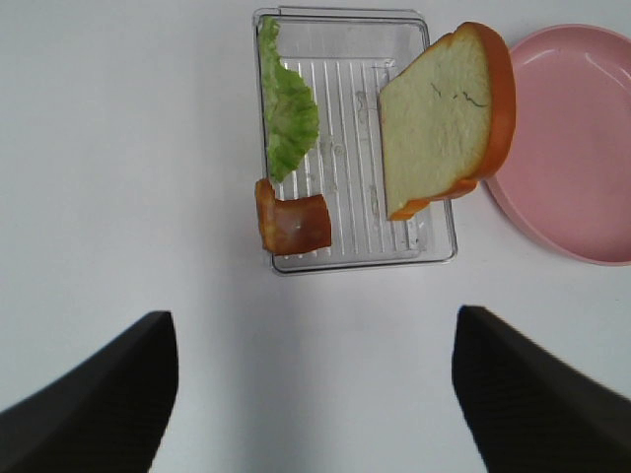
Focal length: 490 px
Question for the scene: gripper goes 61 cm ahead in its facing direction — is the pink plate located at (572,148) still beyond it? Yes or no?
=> No.
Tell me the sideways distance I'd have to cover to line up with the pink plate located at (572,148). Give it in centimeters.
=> 23.2 cm to the right to line up with the pink plate located at (572,148).
